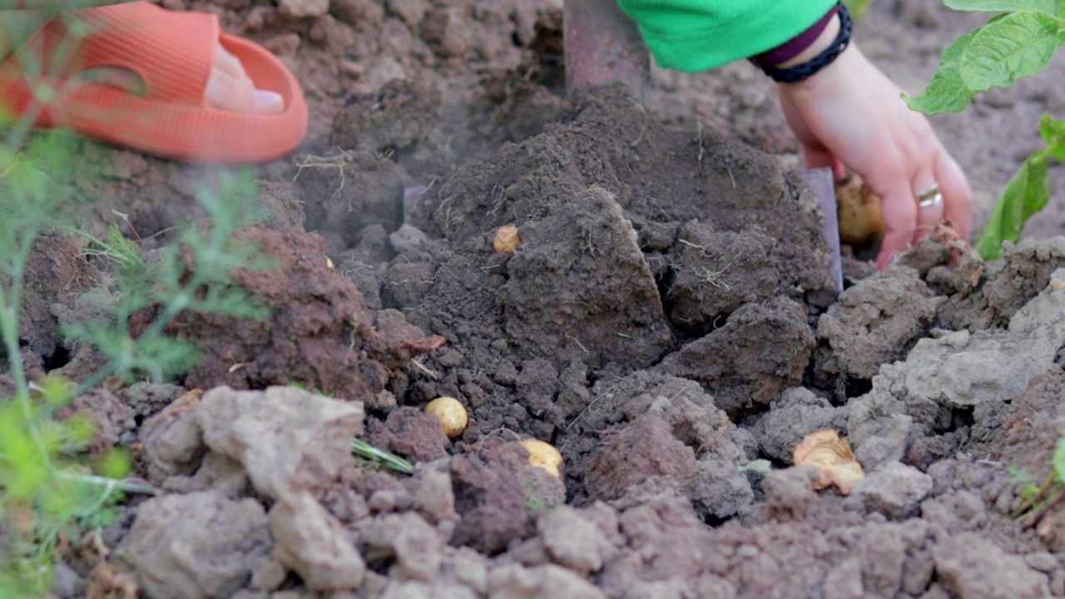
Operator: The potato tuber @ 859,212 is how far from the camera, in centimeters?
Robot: 84.5
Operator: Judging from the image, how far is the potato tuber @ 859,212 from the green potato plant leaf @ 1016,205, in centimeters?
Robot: 9.0
